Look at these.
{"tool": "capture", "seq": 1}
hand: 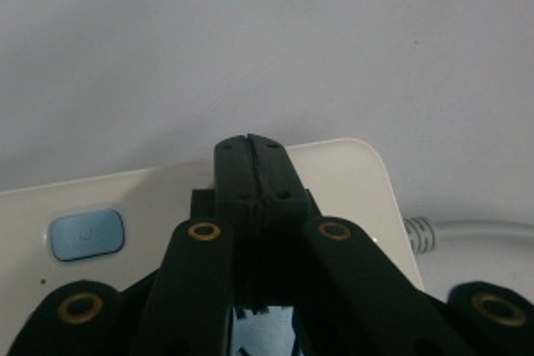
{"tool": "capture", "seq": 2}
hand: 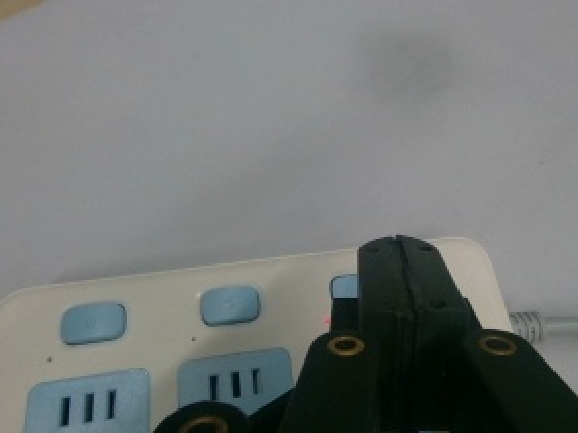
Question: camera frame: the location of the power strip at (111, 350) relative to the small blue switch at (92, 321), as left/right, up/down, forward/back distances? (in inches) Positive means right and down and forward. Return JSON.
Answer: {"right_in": 0.3, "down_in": 0.3, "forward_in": -0.1}

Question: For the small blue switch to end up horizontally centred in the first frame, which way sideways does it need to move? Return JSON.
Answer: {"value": "right"}

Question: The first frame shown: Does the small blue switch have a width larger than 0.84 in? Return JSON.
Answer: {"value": false}

